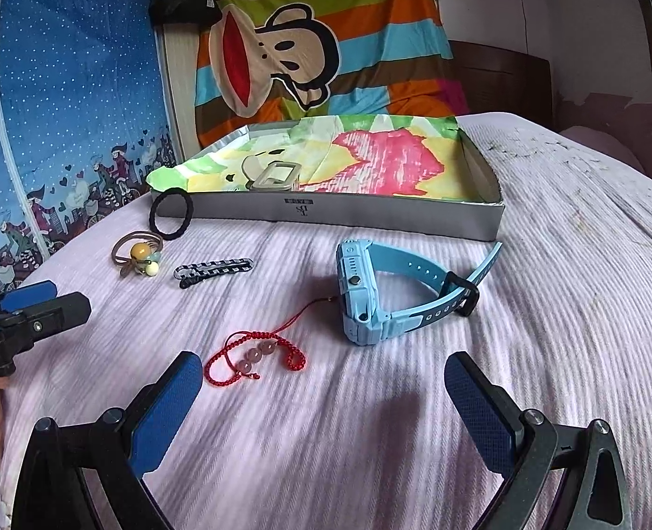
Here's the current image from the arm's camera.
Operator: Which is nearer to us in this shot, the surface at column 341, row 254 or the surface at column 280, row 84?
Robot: surface at column 341, row 254
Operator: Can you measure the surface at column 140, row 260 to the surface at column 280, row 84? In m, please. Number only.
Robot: 1.279
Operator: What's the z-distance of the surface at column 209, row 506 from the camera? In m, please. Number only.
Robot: 0.083
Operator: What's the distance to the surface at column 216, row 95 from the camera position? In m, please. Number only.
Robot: 1.180
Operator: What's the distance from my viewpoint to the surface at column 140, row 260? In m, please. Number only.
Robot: 0.190
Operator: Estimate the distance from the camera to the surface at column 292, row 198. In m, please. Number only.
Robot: 0.225
